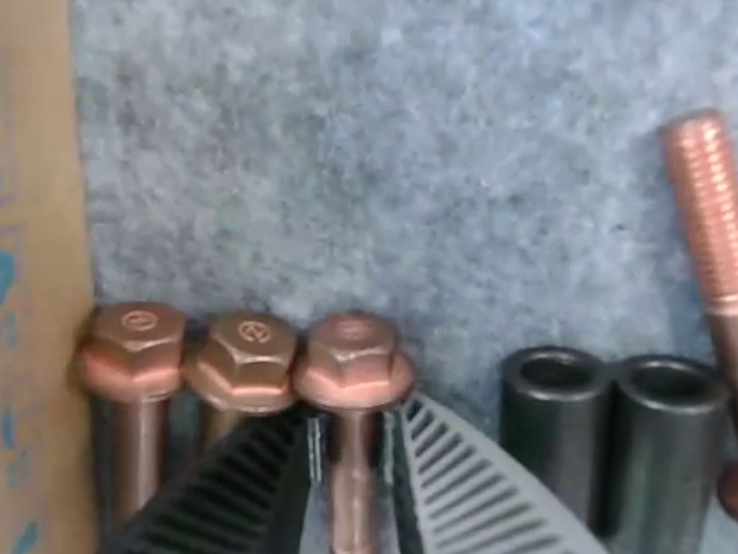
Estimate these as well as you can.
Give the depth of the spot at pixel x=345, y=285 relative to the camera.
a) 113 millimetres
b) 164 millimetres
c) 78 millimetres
a) 113 millimetres
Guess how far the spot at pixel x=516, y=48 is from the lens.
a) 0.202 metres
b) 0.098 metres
b) 0.098 metres
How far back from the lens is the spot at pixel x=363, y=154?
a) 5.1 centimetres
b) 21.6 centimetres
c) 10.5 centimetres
c) 10.5 centimetres
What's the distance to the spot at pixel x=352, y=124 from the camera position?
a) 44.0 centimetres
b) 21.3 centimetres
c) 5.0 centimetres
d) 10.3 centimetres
d) 10.3 centimetres
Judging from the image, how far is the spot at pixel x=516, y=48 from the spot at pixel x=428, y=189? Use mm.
24 millimetres
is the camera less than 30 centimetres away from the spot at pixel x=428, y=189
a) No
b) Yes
b) Yes
